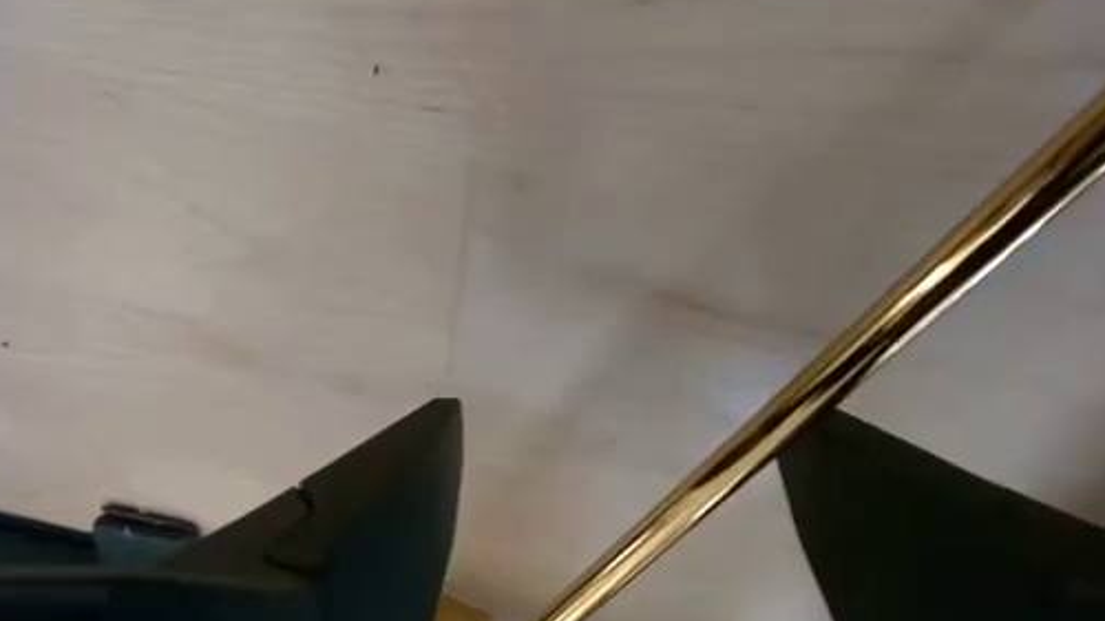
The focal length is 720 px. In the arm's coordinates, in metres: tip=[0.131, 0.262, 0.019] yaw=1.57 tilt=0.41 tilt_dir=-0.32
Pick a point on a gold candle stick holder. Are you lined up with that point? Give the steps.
Gold candle stick holder: at (878, 332)
Spot straight below the gripper: (625, 335)
Offset right in the image ~ 0.031 m
Offset up in the image ~ 0.024 m
Image right, in the arm's axes = (cos(yaw), sin(yaw)) = (cos(1.57), sin(1.57)) = (0.001, 1.000)
Image up, in the arm's axes = (-sin(yaw), cos(yaw)) = (-1.000, 0.001)
Move = offset right * image right + offset up * image up = 0.031 * (0.001, 1.000) + 0.024 * (-1.000, 0.001) = (-0.024, 0.031) m
New position = tip + move = (0.131, 0.262) + (-0.024, 0.031) = (0.107, 0.293) m
Distance to move = sqrt((-0.024)**2 + 0.031**2) = 0.039 m
Lined up (within 0.02 m)? 0.039 >= 0.02, so no
